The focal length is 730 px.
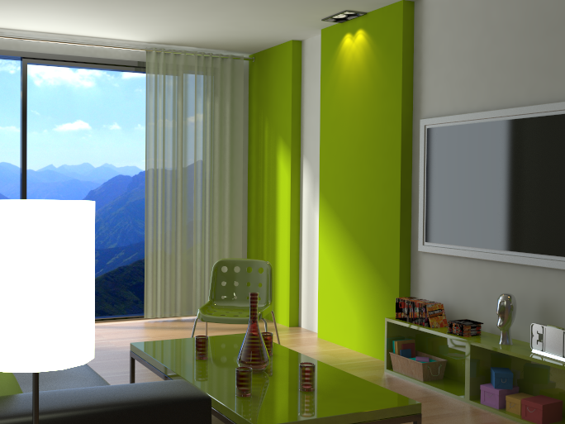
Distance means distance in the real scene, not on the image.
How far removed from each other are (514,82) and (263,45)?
9.90 ft

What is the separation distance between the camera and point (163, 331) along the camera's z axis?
21.2 ft

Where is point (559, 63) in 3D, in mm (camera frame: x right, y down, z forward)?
(1562, -841, 4246)

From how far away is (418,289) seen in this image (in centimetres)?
533

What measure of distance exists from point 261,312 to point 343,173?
5.17ft

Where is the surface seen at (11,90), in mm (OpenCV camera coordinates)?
(-4621, -2070, 12185)

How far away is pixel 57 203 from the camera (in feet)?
5.51

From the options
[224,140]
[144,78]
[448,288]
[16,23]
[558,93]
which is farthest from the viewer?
[144,78]

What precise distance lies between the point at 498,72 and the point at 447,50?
20.2 inches

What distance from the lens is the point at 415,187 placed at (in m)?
5.36

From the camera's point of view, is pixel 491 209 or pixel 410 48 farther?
pixel 410 48

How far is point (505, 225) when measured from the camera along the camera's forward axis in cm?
457

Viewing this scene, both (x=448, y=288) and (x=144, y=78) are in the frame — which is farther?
(x=144, y=78)

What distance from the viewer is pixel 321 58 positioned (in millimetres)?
6254

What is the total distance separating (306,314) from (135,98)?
7319mm

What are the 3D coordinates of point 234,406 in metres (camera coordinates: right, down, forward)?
(-0.21, 0.83, 3.14)

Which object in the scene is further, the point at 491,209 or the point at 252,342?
the point at 491,209

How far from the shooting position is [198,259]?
715 cm

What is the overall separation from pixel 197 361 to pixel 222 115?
3765mm

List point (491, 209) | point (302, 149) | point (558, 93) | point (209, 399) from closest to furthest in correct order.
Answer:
point (209, 399)
point (558, 93)
point (491, 209)
point (302, 149)

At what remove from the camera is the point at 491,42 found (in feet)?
15.4

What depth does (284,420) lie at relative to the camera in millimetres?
2966

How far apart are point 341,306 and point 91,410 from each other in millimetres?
4029
